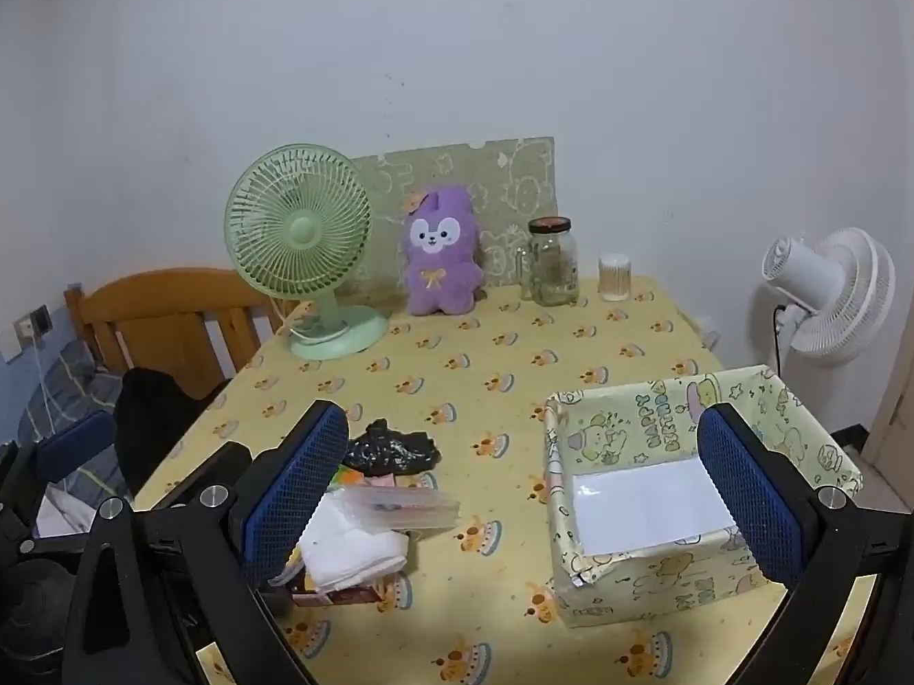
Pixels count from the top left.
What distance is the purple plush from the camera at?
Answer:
Approximately 69.3cm.
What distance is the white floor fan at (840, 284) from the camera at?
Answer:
Approximately 62.8cm.
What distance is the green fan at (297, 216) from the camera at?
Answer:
Approximately 48.2cm.
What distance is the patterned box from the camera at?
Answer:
Approximately 31.9cm.
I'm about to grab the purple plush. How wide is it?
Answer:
About 12.4cm, judging by the image.
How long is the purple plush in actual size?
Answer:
I'd say 22.3cm.
